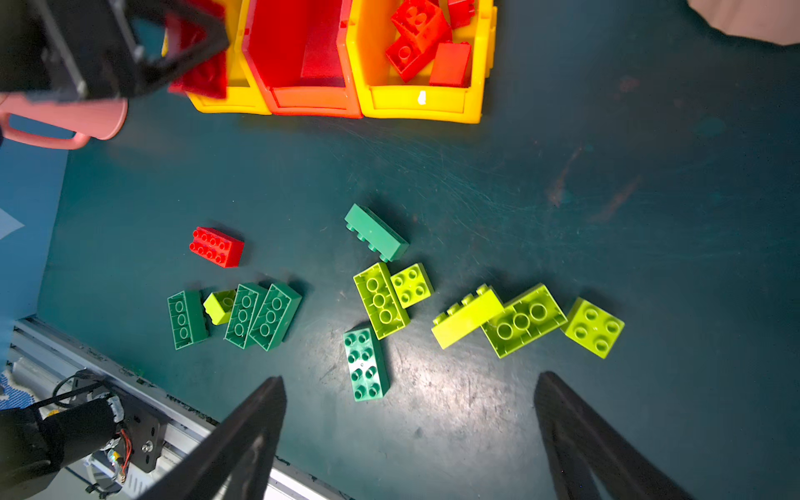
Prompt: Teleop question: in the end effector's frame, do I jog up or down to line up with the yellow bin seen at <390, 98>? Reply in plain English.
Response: In the gripper's own frame, the vertical direction toward the yellow bin seen at <390, 98> is up.

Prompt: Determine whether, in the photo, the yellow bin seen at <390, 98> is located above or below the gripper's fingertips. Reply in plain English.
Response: The yellow bin seen at <390, 98> appears above the gripper's fingertips in the photo.

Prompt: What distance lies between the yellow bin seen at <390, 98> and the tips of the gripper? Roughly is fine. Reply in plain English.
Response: About 25 cm from the yellow bin seen at <390, 98>.

